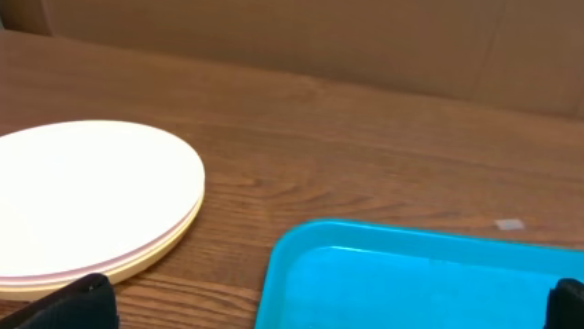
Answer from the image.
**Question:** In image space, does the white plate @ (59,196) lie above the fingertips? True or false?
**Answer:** True.

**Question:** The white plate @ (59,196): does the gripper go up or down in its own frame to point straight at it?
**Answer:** Down.

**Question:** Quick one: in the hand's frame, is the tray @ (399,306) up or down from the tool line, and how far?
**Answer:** Down by 15.9 cm.

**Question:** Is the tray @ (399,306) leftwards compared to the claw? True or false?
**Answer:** False.

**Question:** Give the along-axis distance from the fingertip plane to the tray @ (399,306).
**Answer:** 15.0 cm.

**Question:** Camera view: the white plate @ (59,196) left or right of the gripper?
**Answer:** Left.

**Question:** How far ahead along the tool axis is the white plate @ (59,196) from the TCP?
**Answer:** 21.9 cm.

